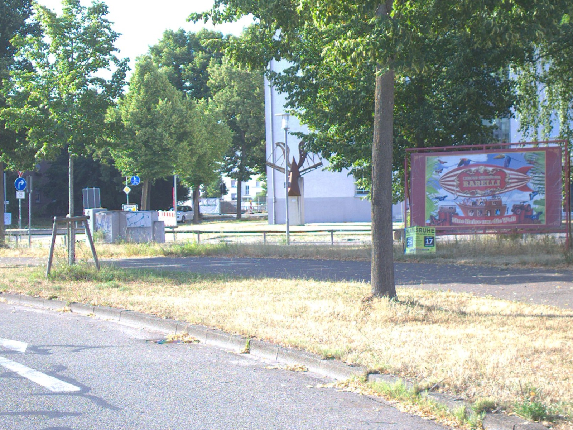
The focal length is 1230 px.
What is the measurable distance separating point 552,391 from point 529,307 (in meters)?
7.65

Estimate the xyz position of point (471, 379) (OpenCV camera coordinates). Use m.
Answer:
(1.44, 1.27, 9.61)

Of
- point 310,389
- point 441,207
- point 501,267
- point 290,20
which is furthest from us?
point 441,207

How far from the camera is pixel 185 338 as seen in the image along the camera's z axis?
1458 centimetres

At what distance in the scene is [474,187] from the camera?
26763mm

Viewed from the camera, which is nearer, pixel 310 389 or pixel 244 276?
pixel 310 389

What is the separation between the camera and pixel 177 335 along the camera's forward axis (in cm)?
1484

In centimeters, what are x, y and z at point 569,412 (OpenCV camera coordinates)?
(185, 128, 806)

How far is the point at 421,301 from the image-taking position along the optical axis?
17727 millimetres

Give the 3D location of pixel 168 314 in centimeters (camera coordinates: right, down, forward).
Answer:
(-156, 131, 1621)

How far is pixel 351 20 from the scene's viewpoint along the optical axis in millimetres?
13887

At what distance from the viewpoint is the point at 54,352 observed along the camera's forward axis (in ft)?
43.7

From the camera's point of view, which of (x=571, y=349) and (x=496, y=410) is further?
(x=571, y=349)

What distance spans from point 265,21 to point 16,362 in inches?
240

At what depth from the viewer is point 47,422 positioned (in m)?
8.85

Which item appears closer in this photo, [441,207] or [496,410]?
[496,410]

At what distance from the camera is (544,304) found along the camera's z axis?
17.2 m

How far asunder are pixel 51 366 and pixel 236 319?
346cm

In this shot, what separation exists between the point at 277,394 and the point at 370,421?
1.34 meters

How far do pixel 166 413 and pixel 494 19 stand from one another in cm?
684

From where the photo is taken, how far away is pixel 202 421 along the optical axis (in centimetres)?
871

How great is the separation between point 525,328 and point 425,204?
13349 mm

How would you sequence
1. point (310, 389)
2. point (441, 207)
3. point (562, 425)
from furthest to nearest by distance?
point (441, 207) → point (310, 389) → point (562, 425)
